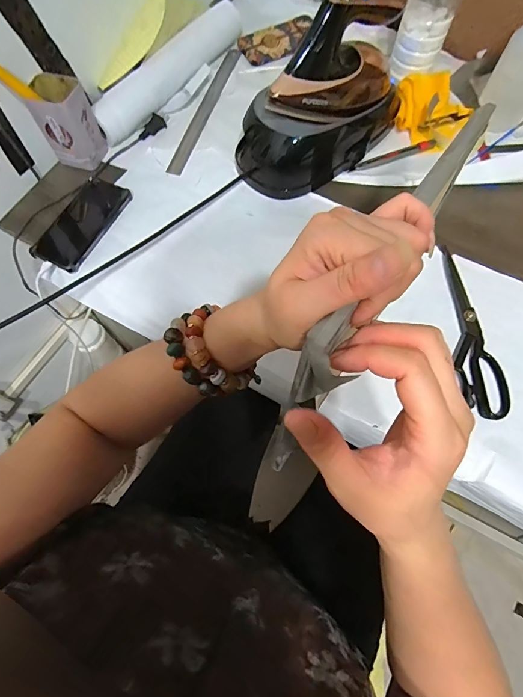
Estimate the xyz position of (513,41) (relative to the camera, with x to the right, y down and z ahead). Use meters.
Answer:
(0.369, -0.451, 0.566)

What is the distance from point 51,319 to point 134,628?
29.00 inches

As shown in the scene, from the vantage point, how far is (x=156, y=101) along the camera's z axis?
0.663 m

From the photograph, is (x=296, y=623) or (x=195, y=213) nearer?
(x=296, y=623)

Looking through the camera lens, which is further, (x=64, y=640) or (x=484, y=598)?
(x=484, y=598)

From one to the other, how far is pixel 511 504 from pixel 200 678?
1.326 ft

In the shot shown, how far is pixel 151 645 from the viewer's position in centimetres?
21.6

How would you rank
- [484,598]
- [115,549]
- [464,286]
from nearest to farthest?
[115,549] → [464,286] → [484,598]

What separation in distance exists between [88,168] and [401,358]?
2.130ft

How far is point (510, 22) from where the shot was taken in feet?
2.145

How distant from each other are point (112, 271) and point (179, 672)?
1.612 feet

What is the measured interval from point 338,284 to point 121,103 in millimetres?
646

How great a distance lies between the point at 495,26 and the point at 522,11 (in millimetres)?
40

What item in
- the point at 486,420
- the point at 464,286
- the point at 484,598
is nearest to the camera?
the point at 486,420

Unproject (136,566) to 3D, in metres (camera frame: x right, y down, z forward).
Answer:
(-0.087, 0.151, 0.260)

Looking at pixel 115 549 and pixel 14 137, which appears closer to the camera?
pixel 115 549

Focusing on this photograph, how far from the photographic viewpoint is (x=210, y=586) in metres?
0.269

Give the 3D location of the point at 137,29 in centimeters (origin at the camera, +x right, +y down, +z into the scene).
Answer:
(-21.0, -53.9, 63.8)

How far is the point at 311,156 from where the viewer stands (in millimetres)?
581

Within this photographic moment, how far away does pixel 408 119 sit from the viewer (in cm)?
65.1

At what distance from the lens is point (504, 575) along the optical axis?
1.034 metres

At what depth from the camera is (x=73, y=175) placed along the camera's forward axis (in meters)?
0.642

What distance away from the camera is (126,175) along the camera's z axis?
0.625 metres
